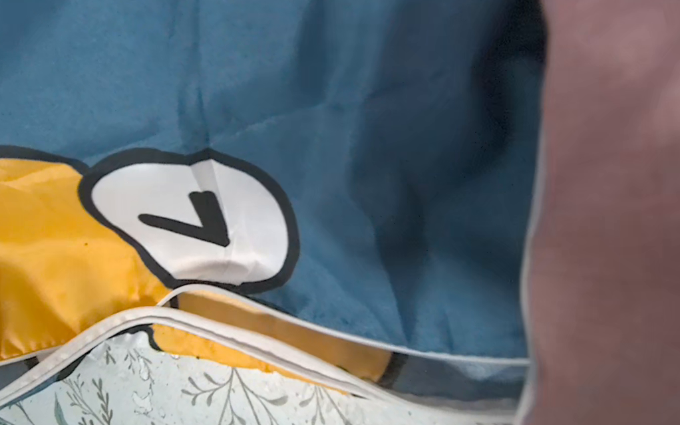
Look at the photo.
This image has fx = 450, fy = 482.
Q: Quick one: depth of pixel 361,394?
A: 19.1 centimetres
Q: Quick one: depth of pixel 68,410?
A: 25.7 centimetres
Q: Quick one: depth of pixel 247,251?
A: 17.5 centimetres
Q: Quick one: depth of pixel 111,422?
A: 24.4 centimetres
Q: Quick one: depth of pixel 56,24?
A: 12.4 centimetres
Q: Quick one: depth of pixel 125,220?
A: 17.8 centimetres
